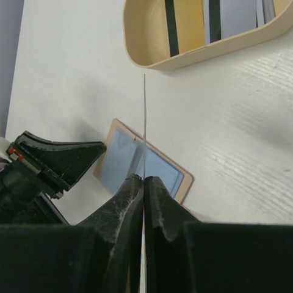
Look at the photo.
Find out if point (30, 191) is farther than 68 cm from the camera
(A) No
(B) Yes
(A)

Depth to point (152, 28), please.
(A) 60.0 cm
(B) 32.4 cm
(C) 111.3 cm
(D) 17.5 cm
(B)

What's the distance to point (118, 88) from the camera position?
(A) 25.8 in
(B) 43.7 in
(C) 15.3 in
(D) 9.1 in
(C)

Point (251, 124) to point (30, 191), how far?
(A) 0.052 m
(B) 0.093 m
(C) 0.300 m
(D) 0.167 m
(C)

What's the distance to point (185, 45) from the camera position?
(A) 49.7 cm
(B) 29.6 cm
(B)

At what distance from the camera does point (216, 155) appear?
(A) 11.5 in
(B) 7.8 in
(A)

